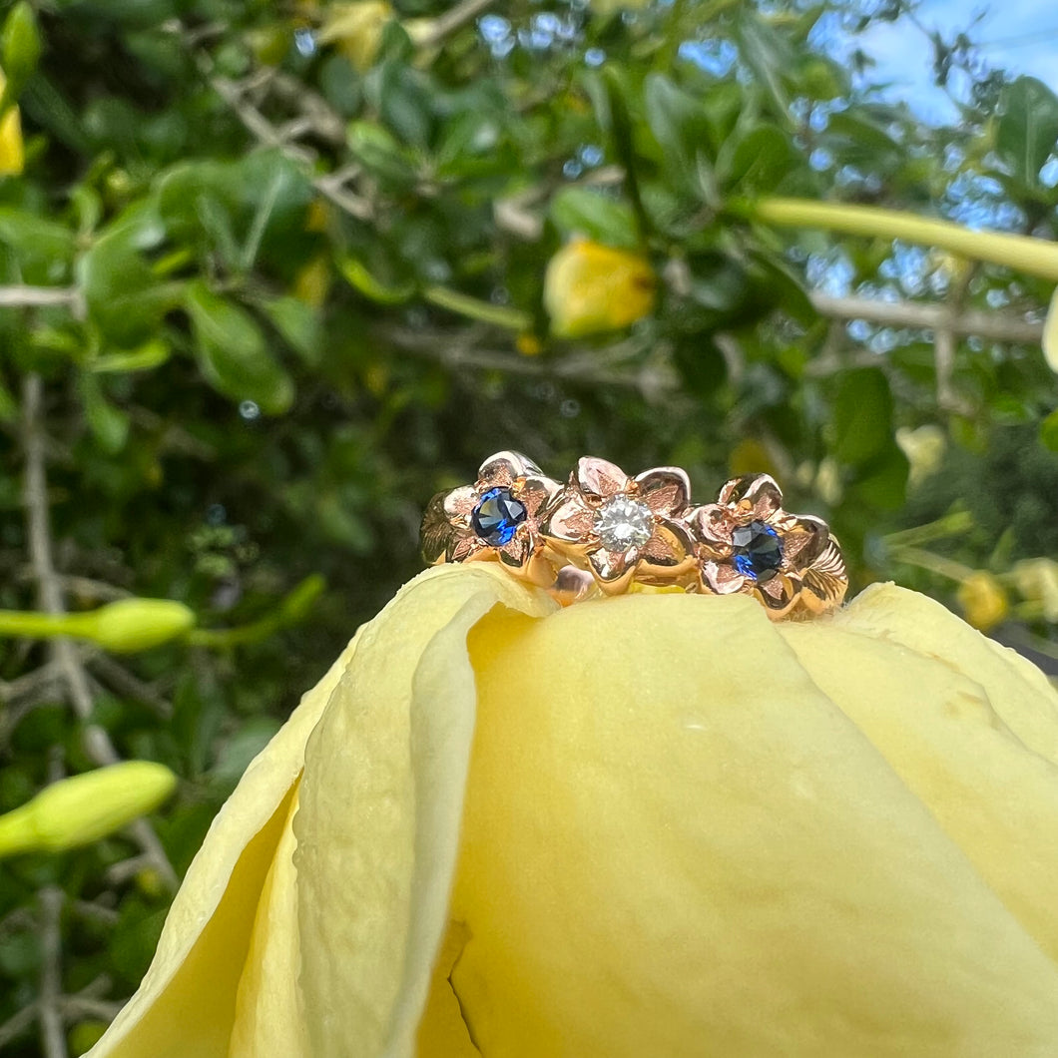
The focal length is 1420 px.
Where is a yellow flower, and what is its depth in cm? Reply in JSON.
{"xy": [597, 288], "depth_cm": 38.5}
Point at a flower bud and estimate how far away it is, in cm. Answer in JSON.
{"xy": [137, 623], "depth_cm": 28.5}
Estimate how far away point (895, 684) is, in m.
0.196
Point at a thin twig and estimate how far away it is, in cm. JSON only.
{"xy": [56, 606], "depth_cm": 41.0}
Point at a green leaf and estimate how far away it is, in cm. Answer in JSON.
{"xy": [127, 280], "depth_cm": 34.1}
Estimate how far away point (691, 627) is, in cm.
19.3
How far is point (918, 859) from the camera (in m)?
0.180
